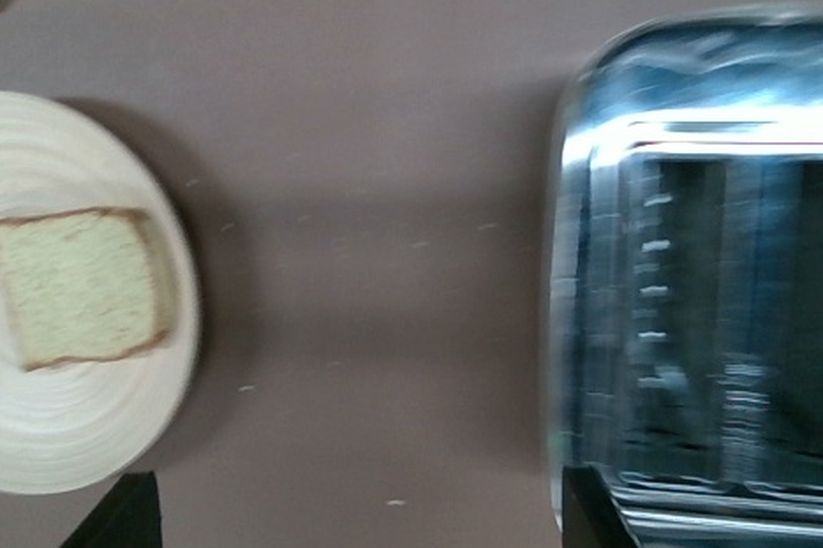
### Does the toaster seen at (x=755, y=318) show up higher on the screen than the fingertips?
yes

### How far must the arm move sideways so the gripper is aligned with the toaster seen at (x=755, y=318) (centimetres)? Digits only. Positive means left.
-15.4

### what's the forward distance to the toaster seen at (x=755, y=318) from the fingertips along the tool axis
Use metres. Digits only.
0.113

